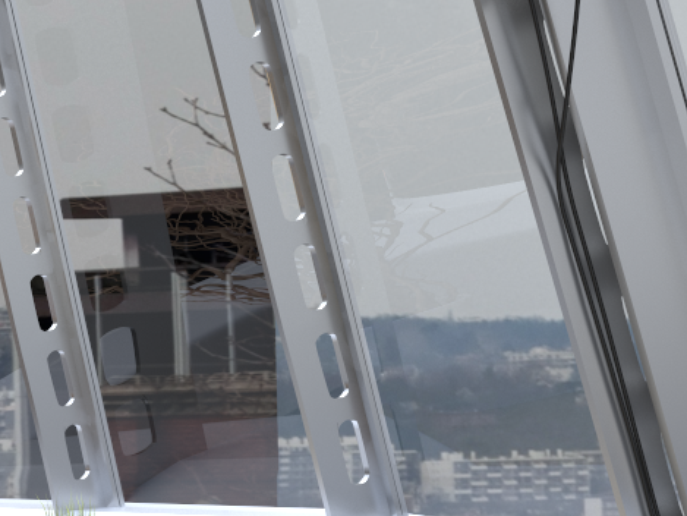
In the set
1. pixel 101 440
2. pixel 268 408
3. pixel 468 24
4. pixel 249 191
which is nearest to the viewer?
pixel 468 24

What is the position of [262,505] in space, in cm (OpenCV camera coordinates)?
(-29, 90, 467)

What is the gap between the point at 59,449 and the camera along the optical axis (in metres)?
4.84

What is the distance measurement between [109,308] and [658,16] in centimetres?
272

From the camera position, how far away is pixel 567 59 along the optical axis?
8.69ft

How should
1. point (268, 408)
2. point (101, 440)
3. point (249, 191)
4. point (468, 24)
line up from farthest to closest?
point (101, 440) > point (268, 408) > point (249, 191) > point (468, 24)

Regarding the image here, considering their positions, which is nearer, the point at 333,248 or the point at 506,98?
the point at 506,98

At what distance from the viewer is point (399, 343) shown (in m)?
4.04

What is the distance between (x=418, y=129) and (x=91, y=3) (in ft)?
5.09

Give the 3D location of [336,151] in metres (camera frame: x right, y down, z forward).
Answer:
(-0.02, -0.33, 4.08)

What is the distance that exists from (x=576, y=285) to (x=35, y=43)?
2741 millimetres

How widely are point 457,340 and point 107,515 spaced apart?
1.72 m

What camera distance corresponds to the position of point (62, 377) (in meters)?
5.05

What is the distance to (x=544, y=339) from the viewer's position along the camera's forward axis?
11.0 ft

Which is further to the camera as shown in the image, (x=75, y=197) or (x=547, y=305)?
(x=75, y=197)

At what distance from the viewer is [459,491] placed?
3.95 meters

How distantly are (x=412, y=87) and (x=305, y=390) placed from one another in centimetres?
108

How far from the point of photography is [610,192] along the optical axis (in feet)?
8.71

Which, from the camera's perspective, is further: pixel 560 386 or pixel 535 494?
pixel 535 494

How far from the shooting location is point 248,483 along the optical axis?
15.4ft

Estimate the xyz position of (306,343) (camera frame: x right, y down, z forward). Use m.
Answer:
(-0.12, 0.28, 4.16)

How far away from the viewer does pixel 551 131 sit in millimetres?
2715

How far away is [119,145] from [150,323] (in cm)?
66
